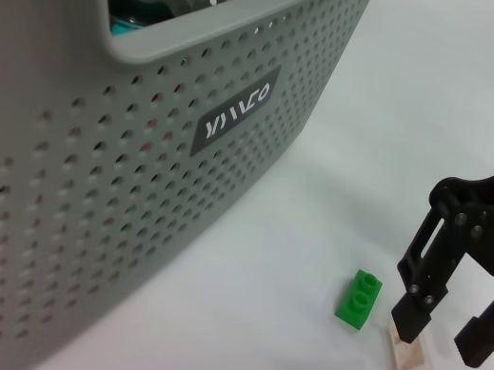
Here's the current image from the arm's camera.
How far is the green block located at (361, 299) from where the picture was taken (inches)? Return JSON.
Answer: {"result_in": 12.2}
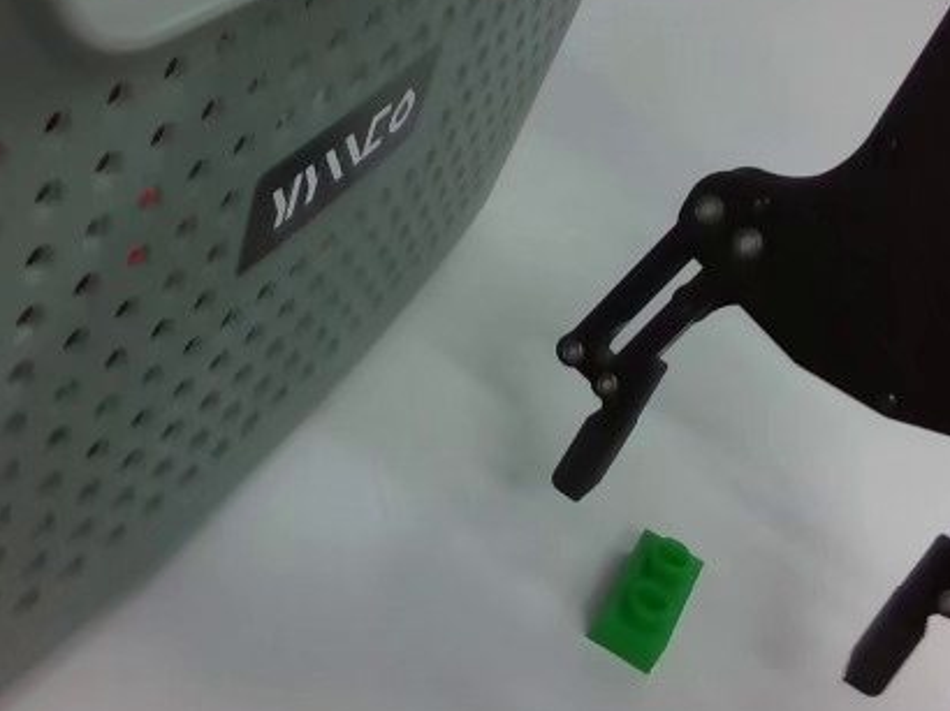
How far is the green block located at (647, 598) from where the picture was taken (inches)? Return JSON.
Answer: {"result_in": 12.2}
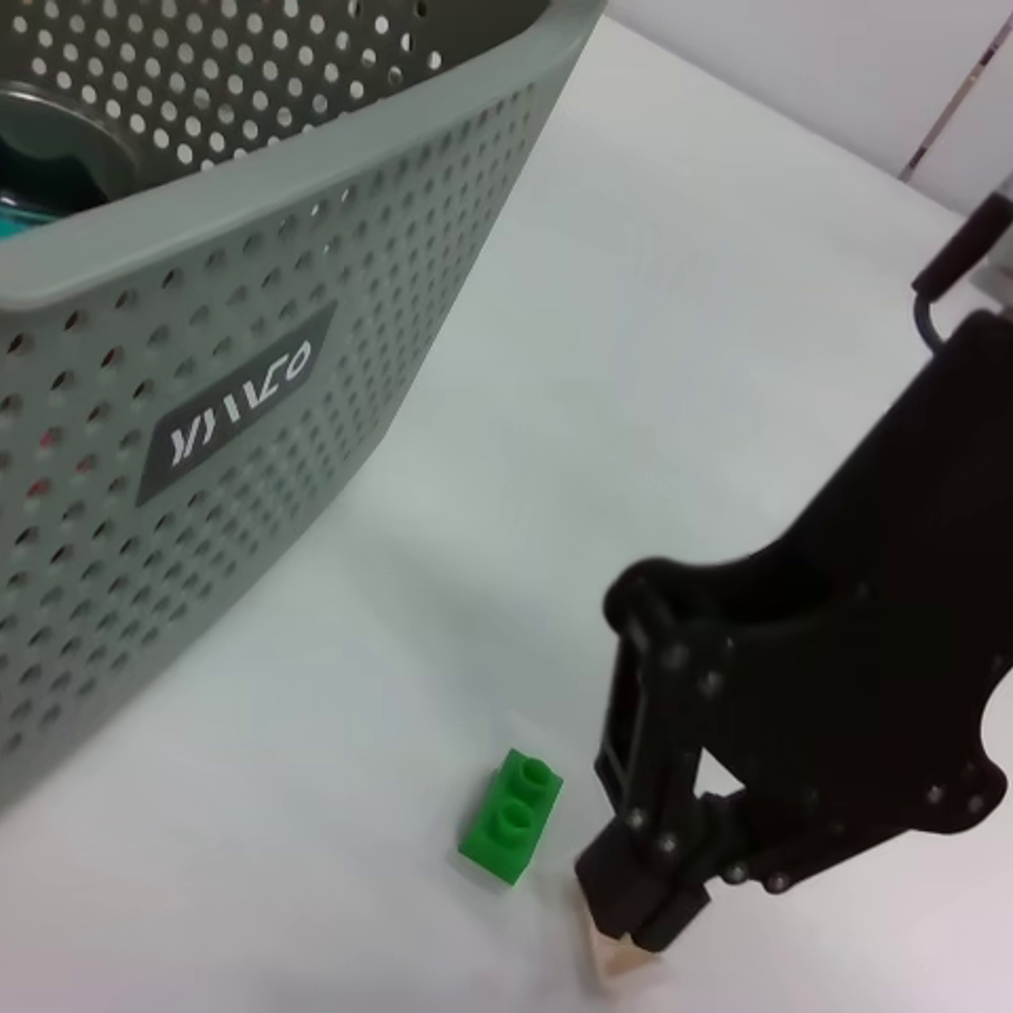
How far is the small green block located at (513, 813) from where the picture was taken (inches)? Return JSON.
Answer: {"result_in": 12.1}
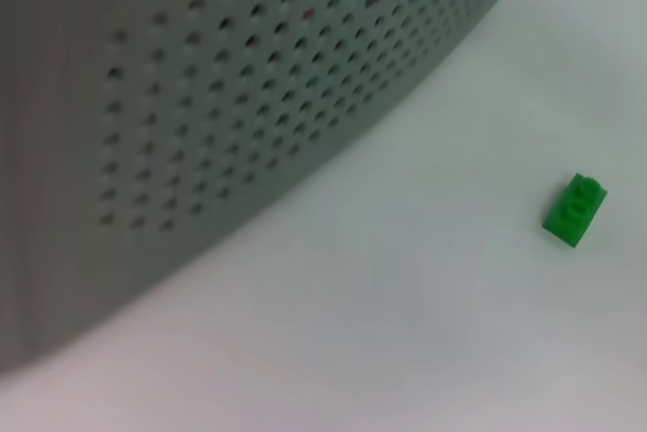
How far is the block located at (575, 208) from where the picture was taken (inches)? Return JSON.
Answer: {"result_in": 12.6}
